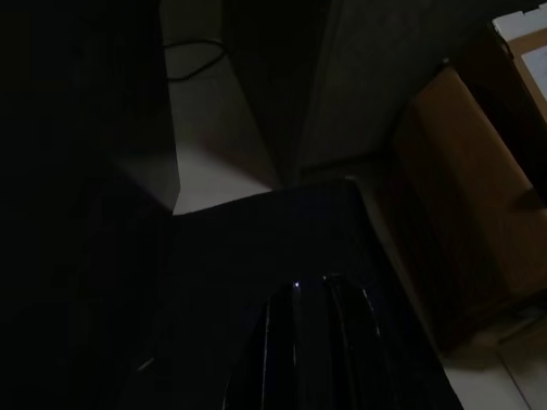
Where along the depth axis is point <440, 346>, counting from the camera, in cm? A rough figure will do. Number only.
71
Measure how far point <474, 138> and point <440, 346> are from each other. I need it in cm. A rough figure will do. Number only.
35
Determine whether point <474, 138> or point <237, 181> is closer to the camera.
point <474, 138>
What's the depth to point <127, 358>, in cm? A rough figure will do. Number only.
64
